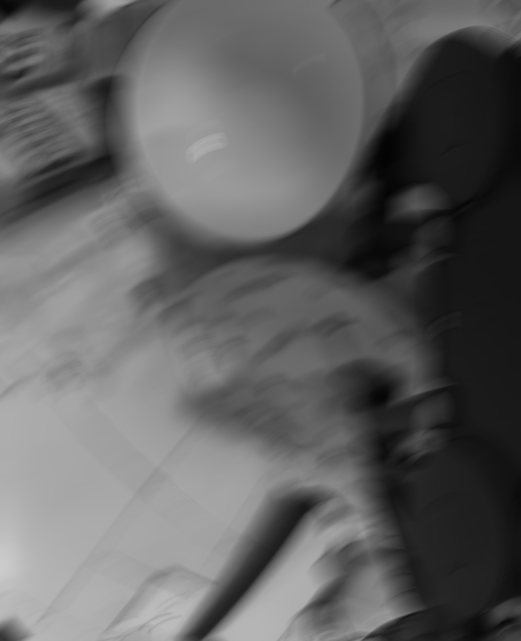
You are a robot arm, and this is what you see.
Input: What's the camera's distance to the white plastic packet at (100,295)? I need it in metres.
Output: 0.170 m.
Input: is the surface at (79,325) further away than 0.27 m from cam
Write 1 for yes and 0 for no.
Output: 0
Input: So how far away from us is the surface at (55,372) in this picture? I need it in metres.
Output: 0.155 m.
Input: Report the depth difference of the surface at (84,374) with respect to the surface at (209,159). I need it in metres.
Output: 0.040 m.
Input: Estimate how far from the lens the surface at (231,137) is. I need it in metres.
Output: 0.126 m.
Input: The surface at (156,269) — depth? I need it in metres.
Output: 0.192 m.
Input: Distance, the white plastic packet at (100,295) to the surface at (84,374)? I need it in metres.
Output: 0.054 m.
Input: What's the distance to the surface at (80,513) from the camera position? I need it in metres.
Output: 0.168 m.
